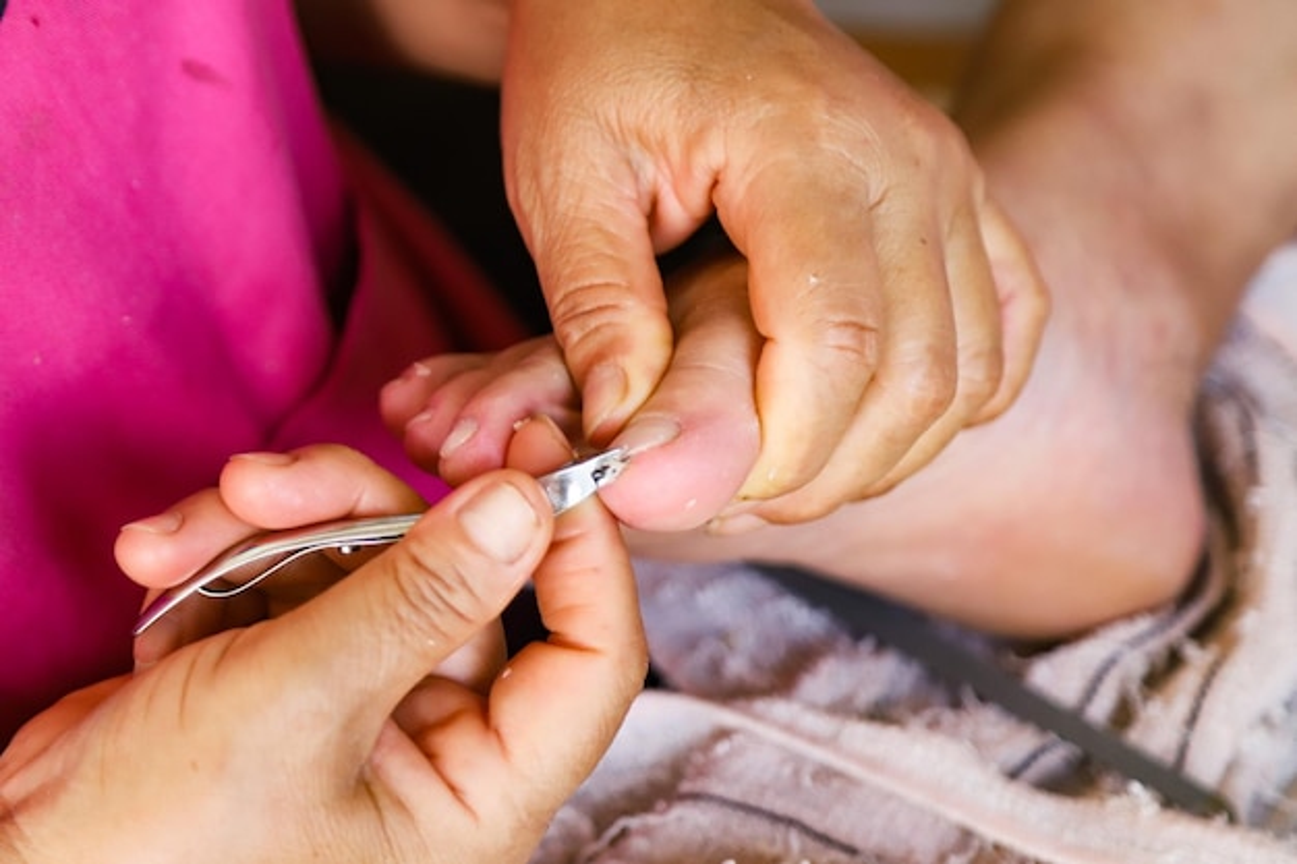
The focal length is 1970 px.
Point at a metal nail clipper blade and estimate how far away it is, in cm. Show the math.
Pixel: (353, 539)
Edge pixels: (141, 614), (626, 461)
Apparent size = sqrt((626 - 141)^2 + (614 - 461)^2) = 509 px
Actual size: about 10.5 cm
Depth = focal length * actual size / apparent size = 1970 * 10.5 / 509 = 40.6 cm
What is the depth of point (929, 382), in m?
0.458
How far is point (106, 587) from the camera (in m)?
0.477
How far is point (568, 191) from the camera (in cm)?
46.1
